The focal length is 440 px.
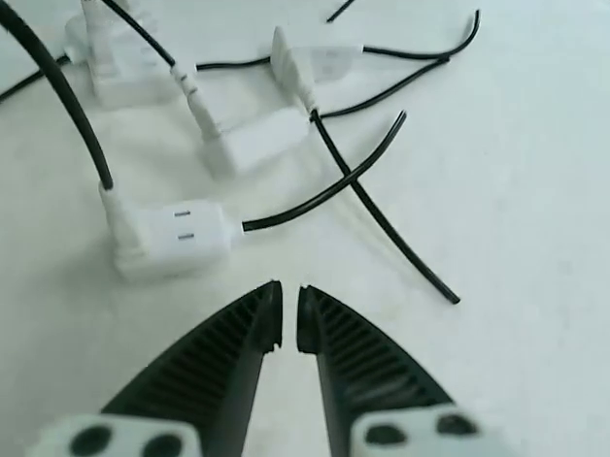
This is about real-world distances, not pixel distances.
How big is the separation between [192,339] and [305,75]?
180 millimetres

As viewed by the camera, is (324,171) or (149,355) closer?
(149,355)

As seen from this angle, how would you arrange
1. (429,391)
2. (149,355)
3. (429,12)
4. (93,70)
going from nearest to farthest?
(429,391), (149,355), (93,70), (429,12)

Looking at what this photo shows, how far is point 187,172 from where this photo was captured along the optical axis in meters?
0.221

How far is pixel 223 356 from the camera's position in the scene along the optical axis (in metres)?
0.100

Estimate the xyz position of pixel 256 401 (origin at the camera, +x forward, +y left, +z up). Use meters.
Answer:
(0.179, 0.019, -0.070)

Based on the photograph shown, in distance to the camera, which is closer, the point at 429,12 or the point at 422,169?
the point at 422,169

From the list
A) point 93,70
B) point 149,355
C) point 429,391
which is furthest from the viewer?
point 93,70

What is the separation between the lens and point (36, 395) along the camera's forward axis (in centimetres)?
16.8

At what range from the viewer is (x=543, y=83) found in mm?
293

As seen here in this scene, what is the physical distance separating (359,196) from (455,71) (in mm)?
128

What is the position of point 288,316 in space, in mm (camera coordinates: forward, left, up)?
(197, 7, -40)

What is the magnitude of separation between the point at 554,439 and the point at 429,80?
20.9 cm

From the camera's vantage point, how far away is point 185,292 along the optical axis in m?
0.194

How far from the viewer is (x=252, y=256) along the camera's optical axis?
20.6cm

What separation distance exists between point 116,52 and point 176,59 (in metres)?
0.031

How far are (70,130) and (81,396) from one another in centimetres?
12.9

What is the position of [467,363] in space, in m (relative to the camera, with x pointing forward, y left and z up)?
(0.199, -0.074, -0.061)

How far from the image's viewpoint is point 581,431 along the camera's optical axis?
19.3 cm

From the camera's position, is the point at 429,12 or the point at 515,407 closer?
the point at 515,407

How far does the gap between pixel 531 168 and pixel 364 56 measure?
12.3 centimetres

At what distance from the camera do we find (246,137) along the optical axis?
0.206m

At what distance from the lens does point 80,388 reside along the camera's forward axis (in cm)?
17.1
